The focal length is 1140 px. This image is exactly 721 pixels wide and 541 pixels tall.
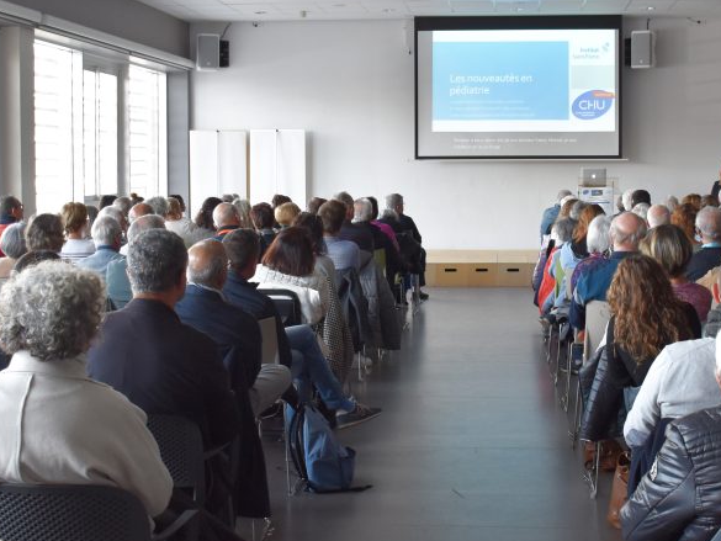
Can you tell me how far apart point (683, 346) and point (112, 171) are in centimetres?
1325

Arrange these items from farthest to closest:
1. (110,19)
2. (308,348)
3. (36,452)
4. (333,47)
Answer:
1. (333,47)
2. (110,19)
3. (308,348)
4. (36,452)

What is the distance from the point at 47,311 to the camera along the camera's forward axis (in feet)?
9.00

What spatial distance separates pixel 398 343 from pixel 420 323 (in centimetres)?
299

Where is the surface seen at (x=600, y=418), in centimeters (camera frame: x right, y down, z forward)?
(93, 57, 437)

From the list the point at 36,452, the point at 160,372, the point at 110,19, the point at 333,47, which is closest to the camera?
the point at 36,452

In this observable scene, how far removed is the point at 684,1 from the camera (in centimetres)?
1481

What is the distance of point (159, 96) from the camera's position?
1760 cm

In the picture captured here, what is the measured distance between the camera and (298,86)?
57.0ft

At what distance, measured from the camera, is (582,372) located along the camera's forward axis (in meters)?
5.10

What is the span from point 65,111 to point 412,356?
264 inches

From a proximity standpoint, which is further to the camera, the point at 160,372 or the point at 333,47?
the point at 333,47

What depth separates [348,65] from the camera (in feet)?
56.5

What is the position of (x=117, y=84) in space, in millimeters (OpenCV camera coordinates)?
(-3319, -2558, 15911)

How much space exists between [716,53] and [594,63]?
1.97 m

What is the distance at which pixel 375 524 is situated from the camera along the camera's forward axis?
195 inches

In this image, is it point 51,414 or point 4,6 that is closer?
point 51,414

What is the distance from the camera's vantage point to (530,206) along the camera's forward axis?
17.1 m

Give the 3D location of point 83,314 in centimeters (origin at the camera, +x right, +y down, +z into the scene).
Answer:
(-66, 11, 281)

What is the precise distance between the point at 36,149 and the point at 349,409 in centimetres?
777

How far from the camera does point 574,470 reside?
5760 mm

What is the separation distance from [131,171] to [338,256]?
30.6 feet

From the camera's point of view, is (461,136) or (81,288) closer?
(81,288)
